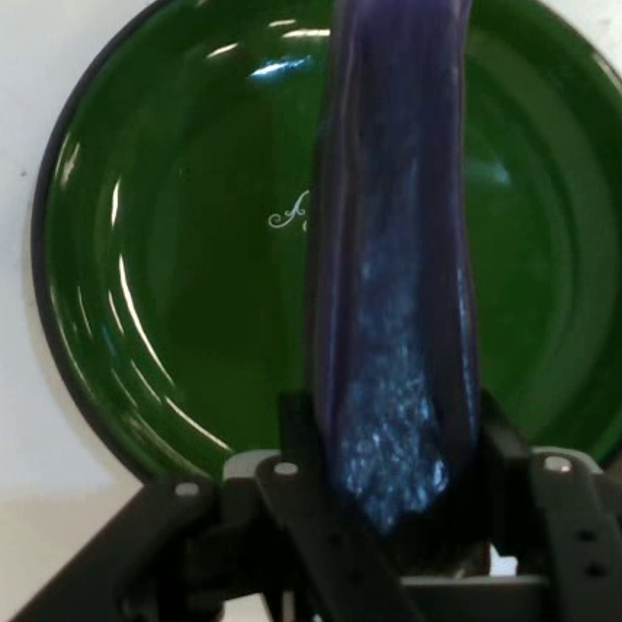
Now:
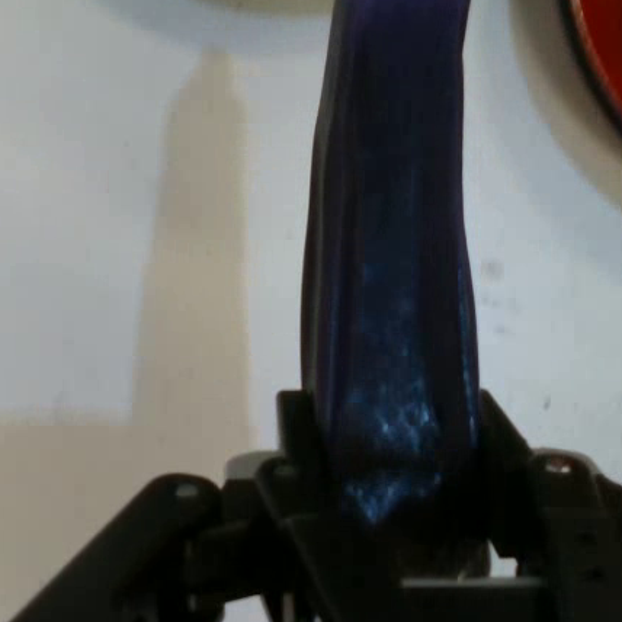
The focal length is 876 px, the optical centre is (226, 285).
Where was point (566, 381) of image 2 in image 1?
out of view
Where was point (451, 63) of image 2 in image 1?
moved
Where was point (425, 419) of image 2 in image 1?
moved
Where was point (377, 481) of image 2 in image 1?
moved
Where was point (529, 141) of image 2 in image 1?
out of view
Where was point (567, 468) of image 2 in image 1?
on the gripper
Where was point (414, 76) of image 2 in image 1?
moved
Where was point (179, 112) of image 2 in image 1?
out of view
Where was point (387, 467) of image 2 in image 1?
moved
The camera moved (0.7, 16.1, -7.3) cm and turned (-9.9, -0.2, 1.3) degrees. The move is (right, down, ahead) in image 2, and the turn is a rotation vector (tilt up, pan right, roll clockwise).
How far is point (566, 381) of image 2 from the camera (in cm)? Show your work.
In image 1: out of view, so can't triangulate
Depth ≈ 36.9 cm
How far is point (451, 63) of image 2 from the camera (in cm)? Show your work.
In image 1: it moved, so can't triangulate
Depth ≈ 16.8 cm
